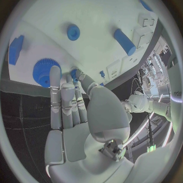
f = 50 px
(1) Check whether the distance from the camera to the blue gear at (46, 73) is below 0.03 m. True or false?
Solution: False
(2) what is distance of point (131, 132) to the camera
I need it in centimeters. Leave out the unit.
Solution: 89.4
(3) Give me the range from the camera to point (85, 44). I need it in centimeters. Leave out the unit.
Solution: 7.1
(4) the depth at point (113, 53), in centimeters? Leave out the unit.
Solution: 12.1
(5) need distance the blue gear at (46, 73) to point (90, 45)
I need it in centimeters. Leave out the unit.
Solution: 8.7
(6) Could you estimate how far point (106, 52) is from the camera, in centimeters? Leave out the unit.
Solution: 10.7
